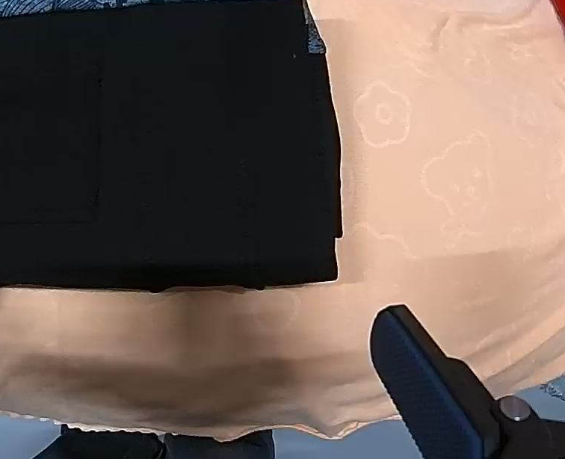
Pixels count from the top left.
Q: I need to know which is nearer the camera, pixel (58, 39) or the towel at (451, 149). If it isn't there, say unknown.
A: Pixel (58, 39).
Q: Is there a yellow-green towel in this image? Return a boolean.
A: False
